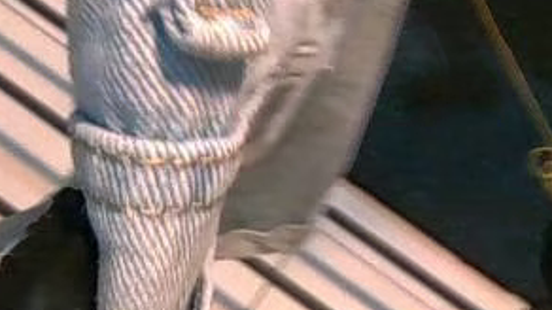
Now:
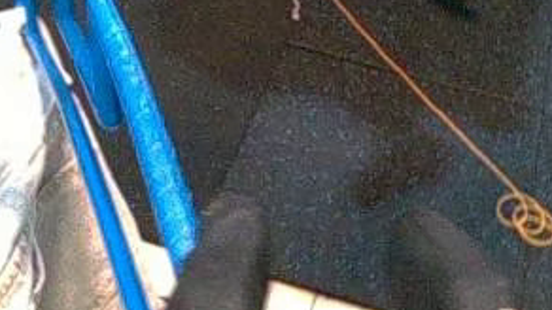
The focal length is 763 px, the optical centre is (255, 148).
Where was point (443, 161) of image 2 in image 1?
[494, 93]
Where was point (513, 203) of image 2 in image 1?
[549, 155]
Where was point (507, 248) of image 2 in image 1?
[531, 195]
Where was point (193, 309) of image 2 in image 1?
on the gripper
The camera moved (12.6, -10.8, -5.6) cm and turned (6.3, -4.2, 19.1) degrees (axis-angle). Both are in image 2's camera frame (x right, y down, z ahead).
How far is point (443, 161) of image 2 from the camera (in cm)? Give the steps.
Match in image 1: (494, 93)
Lens distortion: small
Corrected for the turn = (494, 93) rotated by (-6.3, 4.2, -19.1) degrees = (536, 89)
Shift in x = 536 − 443 = 93 px
Pixels from centre = 536 − 255 = 281 px
Depth = (focal length × move right − pixels from centre × move ahead) ÷ shift = (763 × 12.6 − 281 × (-5.6)) ÷ 93 = (9613.8 − (-1573.6)) ÷ 93 = 11187.4 ÷ 93 = 120.3 cm
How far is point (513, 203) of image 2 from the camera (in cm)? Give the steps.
Match in image 1: (549, 155)
Lens distortion: small
Corrected for the turn = (549, 155) rotated by (-6.3, 4.2, -19.1) degrees = (614, 130)
Shift in x = 614 − 513 = 101 px
Pixels from centre = 614 − 255 = 359 px
Depth = (focal length × move right − pixels from centre × move ahead) ÷ shift = (763 × 12.6 − 359 × (-5.6)) ÷ 101 = (9613.8 − (-2010.4)) ÷ 101 = 11624.2 ÷ 101 = 115.1 cm
